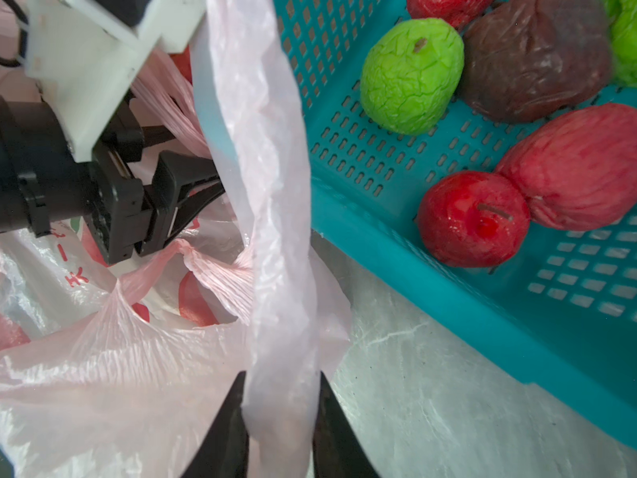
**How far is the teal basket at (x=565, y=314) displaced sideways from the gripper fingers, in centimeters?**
Should be 17.0 centimeters right.

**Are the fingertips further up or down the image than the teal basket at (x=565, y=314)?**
The fingertips are further down in the image.

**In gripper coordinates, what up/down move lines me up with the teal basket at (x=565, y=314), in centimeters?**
The gripper should go 2.4 centimeters down.

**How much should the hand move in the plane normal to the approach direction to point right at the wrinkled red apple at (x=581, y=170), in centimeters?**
Go 16.9 centimeters right and 5.1 centimeters up.

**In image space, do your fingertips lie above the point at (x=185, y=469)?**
Yes.

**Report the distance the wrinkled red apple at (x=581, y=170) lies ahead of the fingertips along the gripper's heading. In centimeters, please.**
9.0 centimeters in the pointing direction.

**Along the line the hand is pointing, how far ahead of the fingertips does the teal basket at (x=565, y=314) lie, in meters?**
I'd say 0.062 meters.

